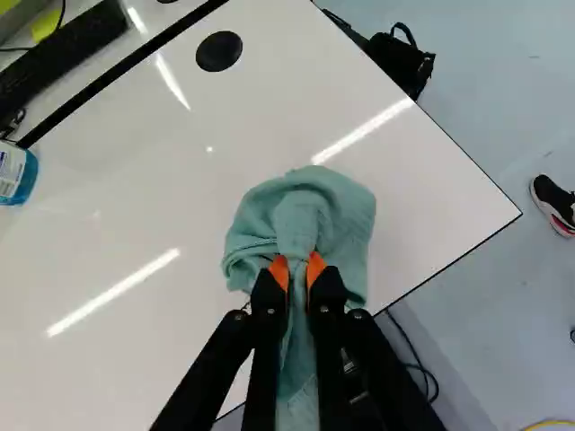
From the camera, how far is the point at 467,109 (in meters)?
1.045

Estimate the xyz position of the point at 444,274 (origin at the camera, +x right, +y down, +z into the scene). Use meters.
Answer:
(0.661, 0.226, 0.944)

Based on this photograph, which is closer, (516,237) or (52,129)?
(52,129)

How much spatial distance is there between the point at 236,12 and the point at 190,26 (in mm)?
94

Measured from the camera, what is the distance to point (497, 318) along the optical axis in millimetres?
887

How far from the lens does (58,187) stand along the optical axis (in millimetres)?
377

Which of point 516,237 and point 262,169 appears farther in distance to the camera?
point 516,237

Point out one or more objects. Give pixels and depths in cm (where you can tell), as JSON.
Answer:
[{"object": "round black cover", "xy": [218, 51], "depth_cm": 38.3}, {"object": "green towel", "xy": [346, 210]}]

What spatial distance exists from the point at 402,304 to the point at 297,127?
0.928 meters

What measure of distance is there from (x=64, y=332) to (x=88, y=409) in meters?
0.120

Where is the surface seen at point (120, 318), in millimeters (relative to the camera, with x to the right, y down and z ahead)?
(-259, 141, 313)

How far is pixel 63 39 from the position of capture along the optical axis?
0.405m

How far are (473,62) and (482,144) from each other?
1.543ft

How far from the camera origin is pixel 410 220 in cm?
28.5

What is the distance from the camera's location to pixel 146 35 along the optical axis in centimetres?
41.3

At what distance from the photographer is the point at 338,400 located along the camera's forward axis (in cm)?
8.3

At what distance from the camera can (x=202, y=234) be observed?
32.1cm

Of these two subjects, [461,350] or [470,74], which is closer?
[461,350]
